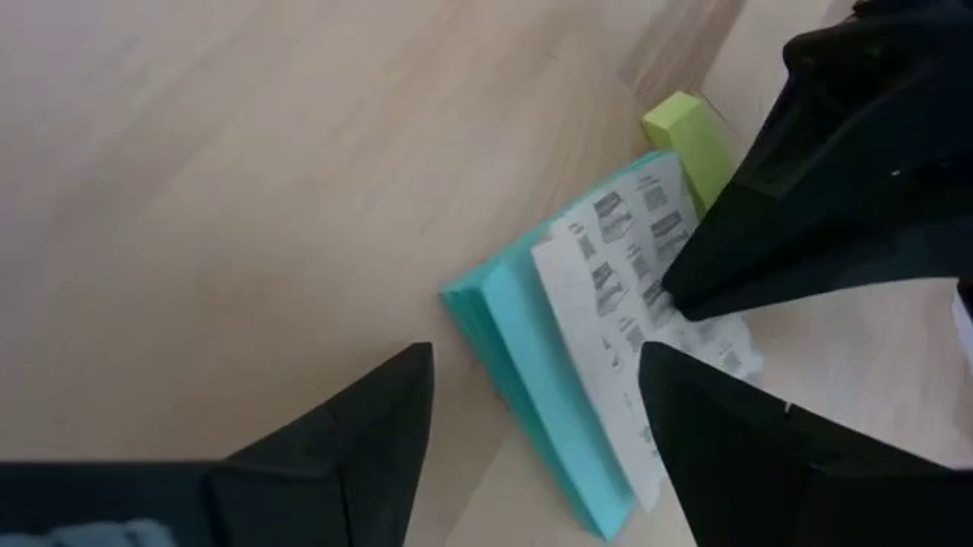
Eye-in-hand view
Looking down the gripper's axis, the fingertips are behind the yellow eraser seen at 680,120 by 6.3 cm.
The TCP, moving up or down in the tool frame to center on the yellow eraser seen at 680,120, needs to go 4.8 cm up.
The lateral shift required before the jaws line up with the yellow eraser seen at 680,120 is 4.9 cm right.
